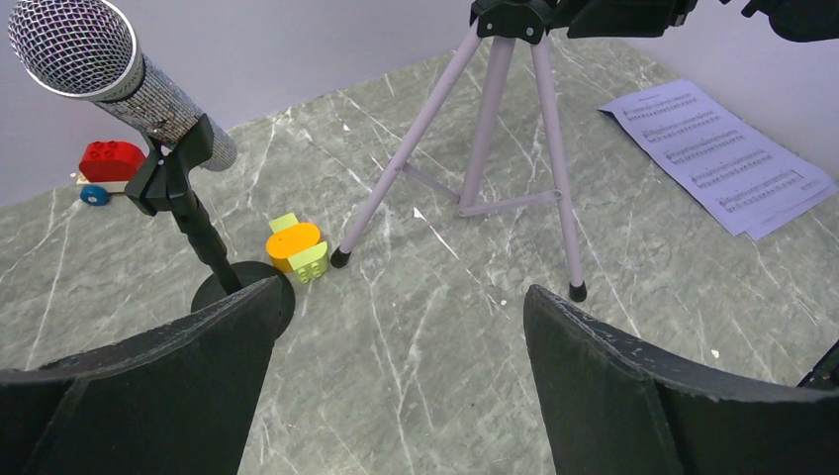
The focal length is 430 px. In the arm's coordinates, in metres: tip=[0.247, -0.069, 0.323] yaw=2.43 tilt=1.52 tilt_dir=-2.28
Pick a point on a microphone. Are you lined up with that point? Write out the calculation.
Microphone: at (93, 59)
Going straight down, the gripper lands at: (397, 455)
Error right in the picture ~ -0.151 m
Error up in the picture ~ 0.113 m
Picture right, in the arm's axes = (cos(yaw), sin(yaw)) = (cos(2.43), sin(2.43)) = (-0.757, 0.653)
Picture up, in the arm's axes = (-sin(yaw), cos(yaw)) = (-0.653, -0.757)
Move = error right * picture right + error up * picture up = -0.151 * (-0.757, 0.653) + 0.113 * (-0.653, -0.757) = (0.041, -0.184) m
Goal = tip + move = (0.247, -0.069) + (0.041, -0.184) = (0.288, -0.253) m
Length of the move = sqrt(0.041**2 + (-0.184)**2) = 0.189 m
Lined up (within 0.02 m)? 0.189 >= 0.02, so no
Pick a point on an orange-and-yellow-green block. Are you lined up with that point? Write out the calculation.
Orange-and-yellow-green block: at (298, 250)
Going straight down, the gripper lands at: (397, 455)
Error right in the picture ~ -0.122 m
Error up in the picture ~ 0.203 m
Picture right, in the arm's axes = (cos(yaw), sin(yaw)) = (cos(2.43), sin(2.43)) = (-0.757, 0.653)
Picture up, in the arm's axes = (-sin(yaw), cos(yaw)) = (-0.653, -0.757)
Move = error right * picture right + error up * picture up = -0.122 * (-0.757, 0.653) + 0.203 * (-0.653, -0.757) = (-0.040, -0.233) m
Goal = tip + move = (0.247, -0.069) + (-0.040, -0.233) = (0.207, -0.302) m
Length of the move = sqrt((-0.040)**2 + (-0.233)**2) = 0.236 m
Lined up (within 0.02 m)? 0.236 >= 0.02, so no
